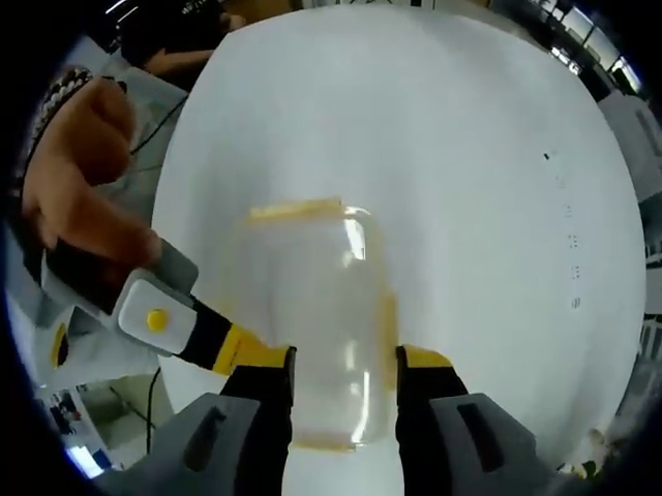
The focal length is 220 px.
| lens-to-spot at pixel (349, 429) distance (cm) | 17.7 |
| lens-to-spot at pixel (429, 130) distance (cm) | 20.4 |
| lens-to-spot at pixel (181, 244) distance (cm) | 22.3 |
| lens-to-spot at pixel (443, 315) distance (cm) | 18.3 |
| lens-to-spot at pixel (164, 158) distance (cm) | 24.9 |
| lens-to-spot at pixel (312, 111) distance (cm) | 22.1 |
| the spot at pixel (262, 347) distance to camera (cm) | 9.4 |
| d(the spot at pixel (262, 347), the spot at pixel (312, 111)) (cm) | 25.0 |
